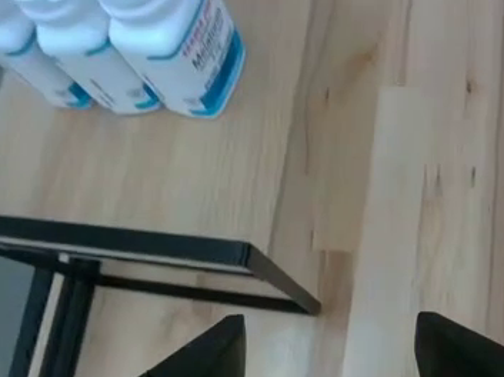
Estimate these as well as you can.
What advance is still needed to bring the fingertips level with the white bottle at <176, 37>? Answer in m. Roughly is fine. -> 0.12
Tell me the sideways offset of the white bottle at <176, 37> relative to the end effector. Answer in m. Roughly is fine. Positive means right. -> -0.06
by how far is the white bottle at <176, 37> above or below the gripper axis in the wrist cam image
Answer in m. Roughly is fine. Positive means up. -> 0.08
